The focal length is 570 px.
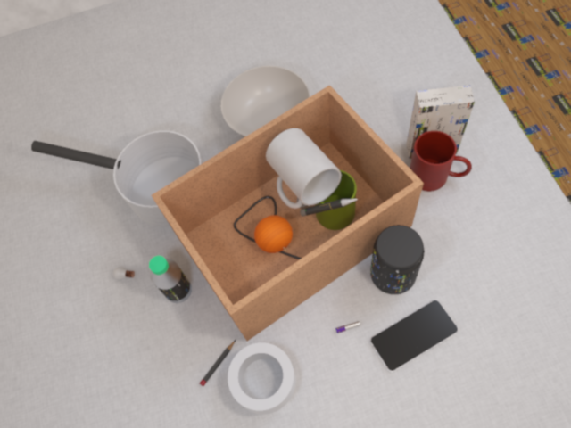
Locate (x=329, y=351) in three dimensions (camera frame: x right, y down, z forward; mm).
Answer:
(78, 242, 1003)

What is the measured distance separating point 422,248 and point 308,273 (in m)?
0.191

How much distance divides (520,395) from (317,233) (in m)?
0.449

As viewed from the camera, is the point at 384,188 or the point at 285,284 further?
the point at 384,188

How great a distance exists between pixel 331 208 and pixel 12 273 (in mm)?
645

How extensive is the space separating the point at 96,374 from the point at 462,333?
65.3 cm

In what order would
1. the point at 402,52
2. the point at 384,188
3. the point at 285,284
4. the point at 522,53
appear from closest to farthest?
the point at 285,284
the point at 384,188
the point at 402,52
the point at 522,53

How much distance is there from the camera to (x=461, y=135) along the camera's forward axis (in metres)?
1.097

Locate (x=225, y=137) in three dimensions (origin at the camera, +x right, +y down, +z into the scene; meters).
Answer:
(-0.129, -0.163, 1.223)

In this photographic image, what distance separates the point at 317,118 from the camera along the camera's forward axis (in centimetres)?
108.9

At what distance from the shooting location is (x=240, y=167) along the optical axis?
1058 millimetres

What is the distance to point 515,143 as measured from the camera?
1.156 metres

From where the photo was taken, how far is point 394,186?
1027mm

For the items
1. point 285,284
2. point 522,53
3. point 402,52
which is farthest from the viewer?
point 522,53

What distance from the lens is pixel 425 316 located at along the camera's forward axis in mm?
1007

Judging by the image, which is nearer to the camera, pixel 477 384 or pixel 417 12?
pixel 477 384

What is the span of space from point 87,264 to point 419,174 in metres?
0.667

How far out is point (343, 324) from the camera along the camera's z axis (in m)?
1.023

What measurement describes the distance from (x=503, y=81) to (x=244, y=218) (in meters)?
1.339

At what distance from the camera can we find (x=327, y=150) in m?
1.183

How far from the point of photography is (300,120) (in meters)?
1.060

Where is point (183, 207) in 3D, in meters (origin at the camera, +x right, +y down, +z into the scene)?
(-0.187, -0.012, 1.046)
